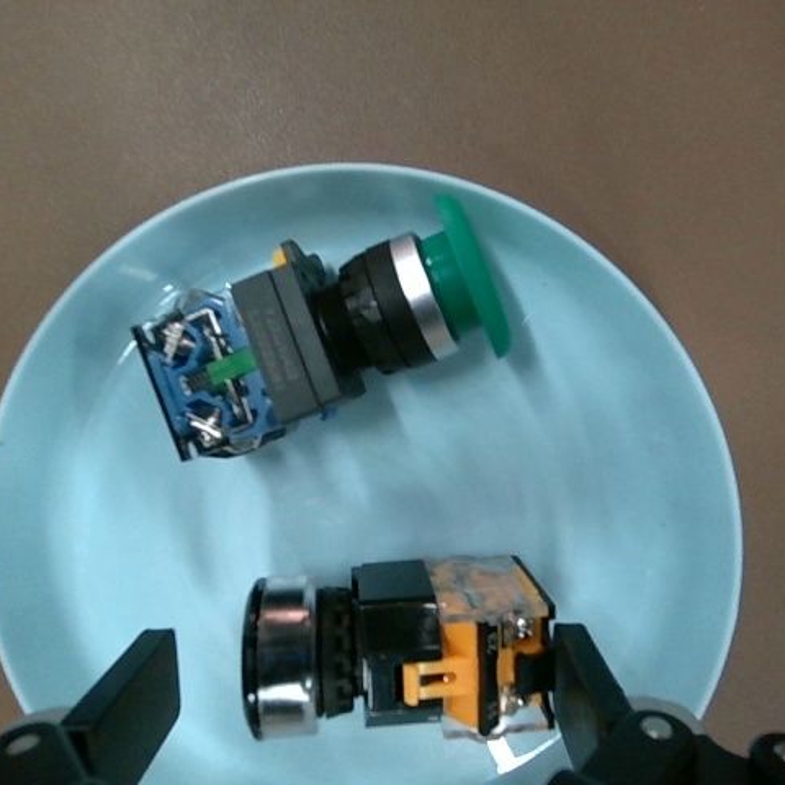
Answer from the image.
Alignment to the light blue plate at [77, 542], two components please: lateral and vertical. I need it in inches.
left by 3.2; up by 0.9
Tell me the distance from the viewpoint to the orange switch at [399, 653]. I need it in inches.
5.2
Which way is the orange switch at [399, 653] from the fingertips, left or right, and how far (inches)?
right by 0.3
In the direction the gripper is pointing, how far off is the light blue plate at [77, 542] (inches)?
0.4
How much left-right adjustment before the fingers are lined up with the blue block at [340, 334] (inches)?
left by 0.2
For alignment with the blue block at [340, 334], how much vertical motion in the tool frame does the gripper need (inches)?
up by 3.1
